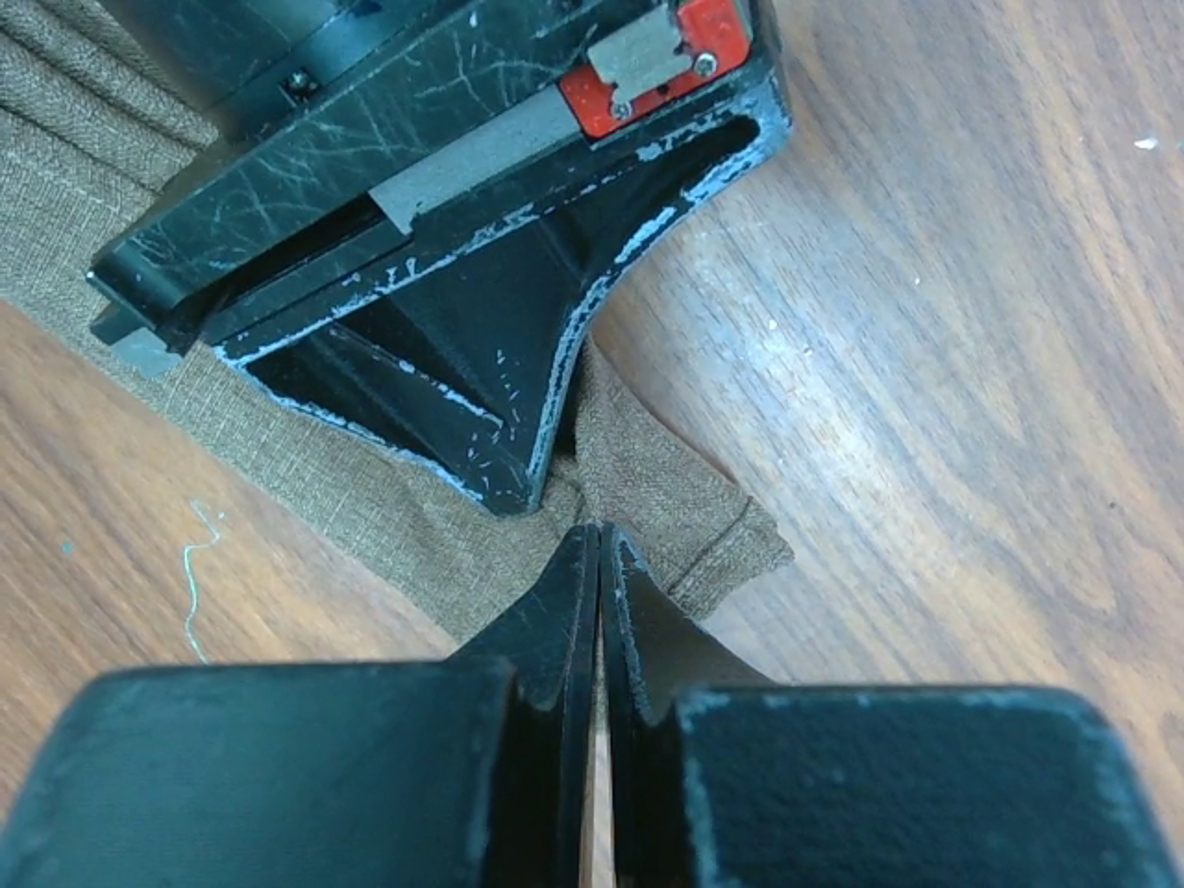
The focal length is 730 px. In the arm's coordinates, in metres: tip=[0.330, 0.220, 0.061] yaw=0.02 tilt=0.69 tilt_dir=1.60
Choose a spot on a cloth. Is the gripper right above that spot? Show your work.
Cloth: at (97, 134)
Spot straight below the gripper: (602, 506)
Gap right in the image ≈ -0.125 m
Gap up in the image ≈ 0.092 m
Image right, in the arm's axes = (cos(yaw), sin(yaw)) = (cos(0.02), sin(0.02)) = (1.000, 0.020)
Image up, in the arm's axes = (-sin(yaw), cos(yaw)) = (-0.020, 1.000)
Move = gap right · image right + gap up · image up = -0.125 · (1.000, 0.020) + 0.092 · (-0.020, 1.000) = (-0.127, 0.089) m
New position = tip + move = (0.330, 0.220) + (-0.127, 0.089) = (0.203, 0.309) m
Distance to move = √((-0.127)² + 0.089²) = 0.155 m
Lined up (within 0.02 m)? 0.155 ≥ 0.02, so no
